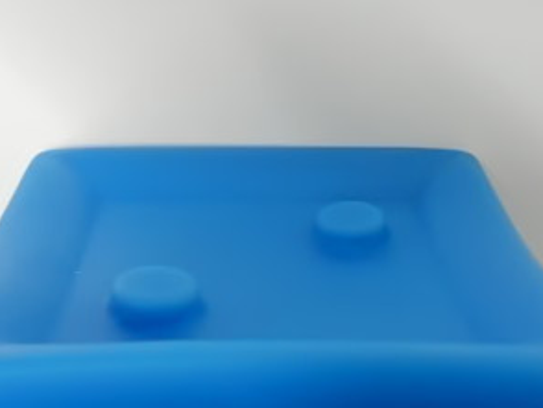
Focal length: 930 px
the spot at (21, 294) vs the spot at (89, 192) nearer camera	the spot at (21, 294)
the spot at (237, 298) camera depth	8.2 cm
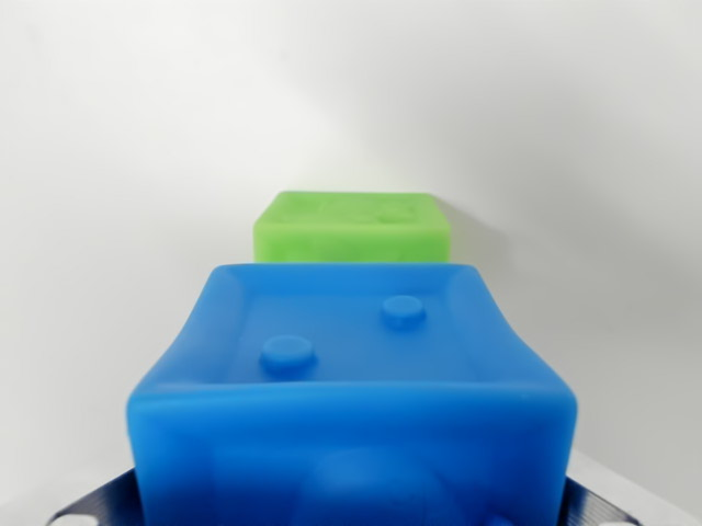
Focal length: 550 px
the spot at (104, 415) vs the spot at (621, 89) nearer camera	the spot at (621, 89)
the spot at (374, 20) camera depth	18.2 cm
